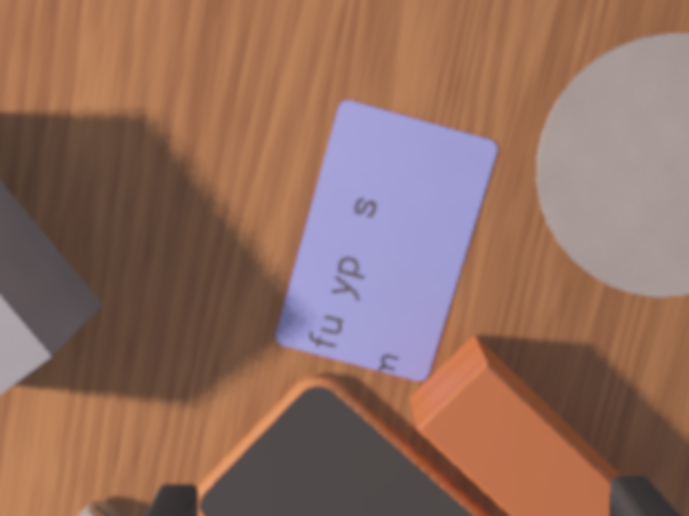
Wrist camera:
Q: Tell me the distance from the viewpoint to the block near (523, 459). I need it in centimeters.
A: That's 28.5 cm.
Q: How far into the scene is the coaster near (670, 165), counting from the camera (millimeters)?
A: The coaster near (670, 165) sits about 289 mm away.
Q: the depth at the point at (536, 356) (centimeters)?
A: 30.7 cm, roughly.
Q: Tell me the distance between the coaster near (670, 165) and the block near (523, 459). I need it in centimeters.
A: Approximately 10.6 cm.
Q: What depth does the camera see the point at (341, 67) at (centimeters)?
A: Looks like 28.6 cm.
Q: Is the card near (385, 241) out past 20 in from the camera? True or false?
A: False
